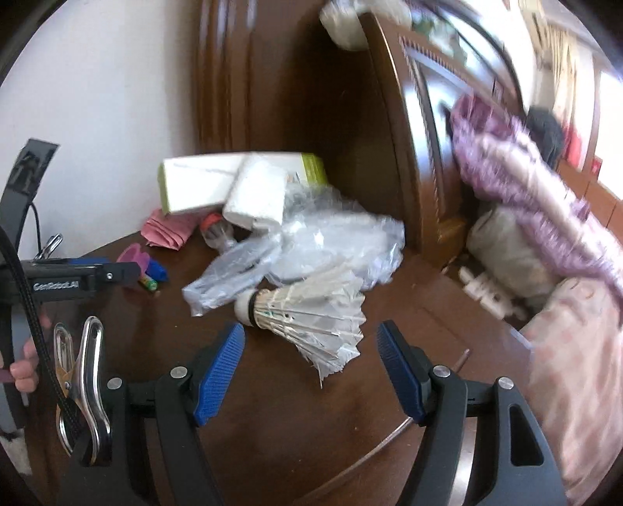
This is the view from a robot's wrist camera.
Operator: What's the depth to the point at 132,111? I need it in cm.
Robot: 17.9 cm
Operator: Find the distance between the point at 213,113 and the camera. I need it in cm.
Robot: 21.6 cm
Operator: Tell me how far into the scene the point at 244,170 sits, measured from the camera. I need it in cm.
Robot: 21.4 cm
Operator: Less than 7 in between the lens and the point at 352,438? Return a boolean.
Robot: True
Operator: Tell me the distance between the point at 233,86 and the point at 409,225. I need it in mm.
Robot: 256 mm
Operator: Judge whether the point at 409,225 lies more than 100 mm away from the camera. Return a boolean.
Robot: True
